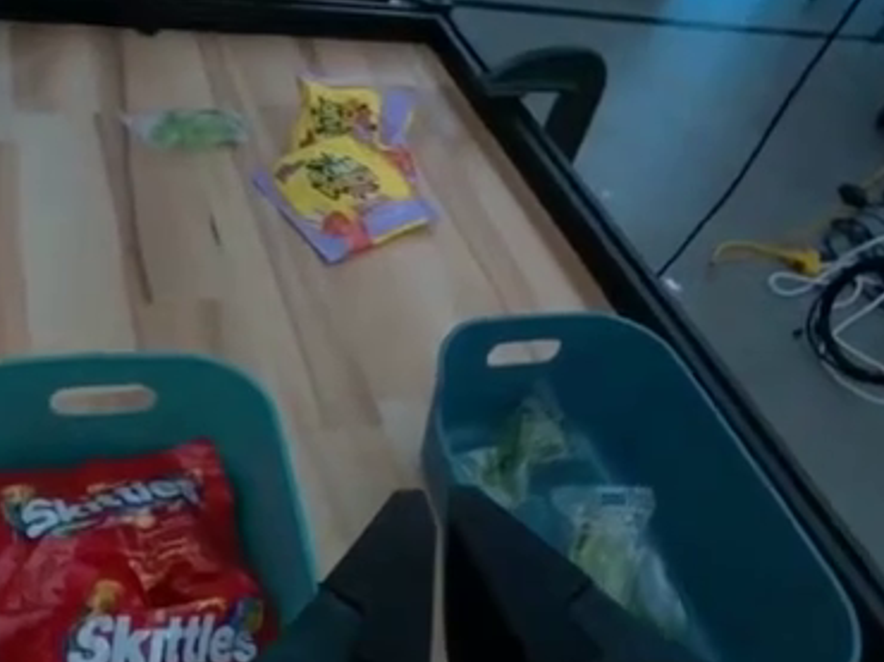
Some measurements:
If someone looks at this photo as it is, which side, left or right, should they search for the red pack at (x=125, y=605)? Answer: left
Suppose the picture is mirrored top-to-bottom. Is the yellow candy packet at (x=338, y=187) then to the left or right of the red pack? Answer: right
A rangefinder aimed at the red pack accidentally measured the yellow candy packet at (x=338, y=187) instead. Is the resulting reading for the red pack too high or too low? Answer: too high
